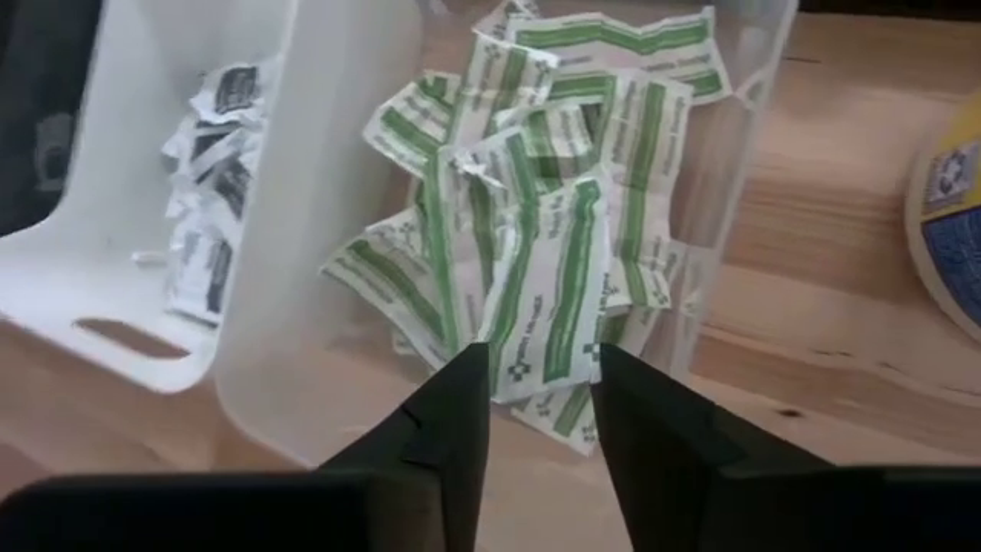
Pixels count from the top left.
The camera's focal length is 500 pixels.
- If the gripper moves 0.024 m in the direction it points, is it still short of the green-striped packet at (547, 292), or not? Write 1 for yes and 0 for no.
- 1
